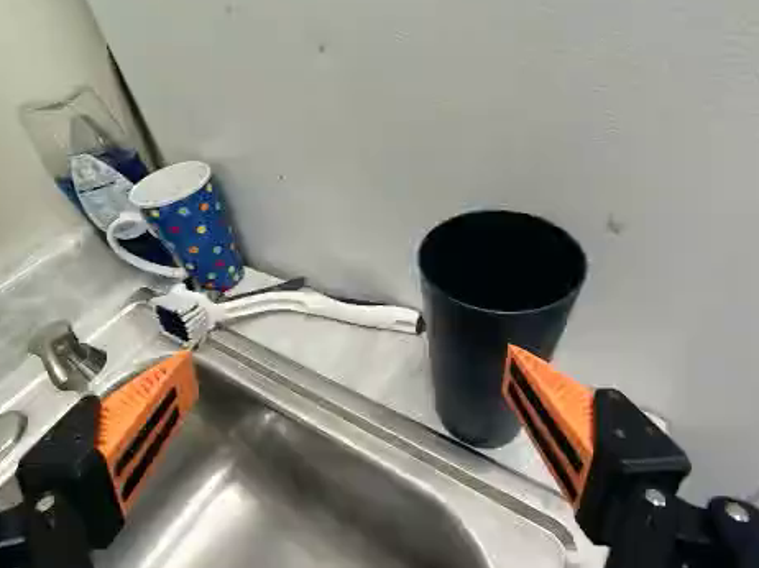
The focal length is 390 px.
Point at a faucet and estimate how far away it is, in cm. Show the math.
Location: (73, 363)
Edges: (37, 334), (91, 378)
Size in pixels = √((91 − 37)² + (378 − 334)²) = 70 px
Actual size ≈ 7.0 cm
Distance = focal length × actual size / size in pixels = 390 × 7.0 / 70 = 39.0 cm
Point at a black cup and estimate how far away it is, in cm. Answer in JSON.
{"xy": [503, 273], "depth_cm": 26.4}
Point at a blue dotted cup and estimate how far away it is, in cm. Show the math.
Location: (178, 202)
Edges: (116, 252), (229, 218)
Size in pixels = √((229 − 116)² + (252 − 218)²) = 118 px
Actual size ≈ 12.9 cm
Distance = focal length × actual size / size in pixels = 390 × 12.9 / 118 = 42.6 cm
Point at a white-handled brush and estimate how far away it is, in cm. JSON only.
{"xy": [189, 314], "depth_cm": 40.8}
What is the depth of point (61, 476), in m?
0.104
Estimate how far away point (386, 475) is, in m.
0.315
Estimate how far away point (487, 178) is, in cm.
26.4
